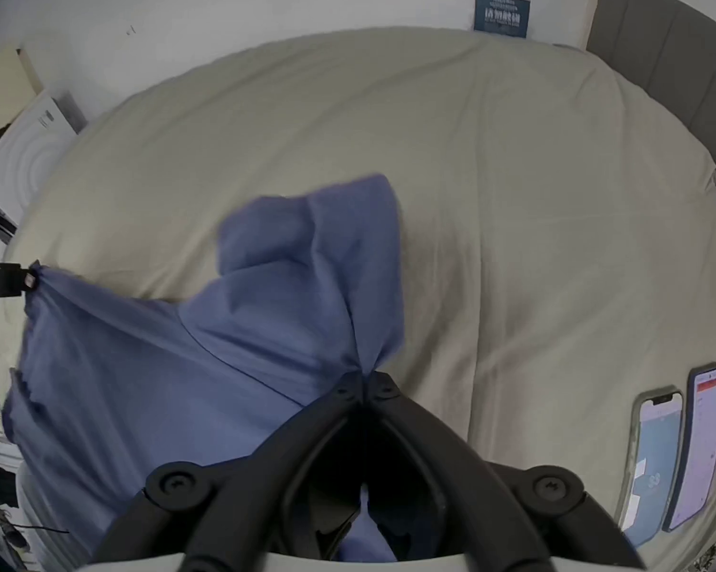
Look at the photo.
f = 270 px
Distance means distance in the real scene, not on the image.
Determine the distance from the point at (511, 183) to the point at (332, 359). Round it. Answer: Approximately 20cm.
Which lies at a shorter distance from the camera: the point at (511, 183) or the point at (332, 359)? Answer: The point at (332, 359).
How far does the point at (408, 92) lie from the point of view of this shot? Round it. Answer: Approximately 27cm.
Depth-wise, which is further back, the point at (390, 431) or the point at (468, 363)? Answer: The point at (468, 363).
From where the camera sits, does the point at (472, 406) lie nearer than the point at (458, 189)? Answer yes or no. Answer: Yes.
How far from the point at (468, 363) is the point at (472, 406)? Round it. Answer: Approximately 3cm.
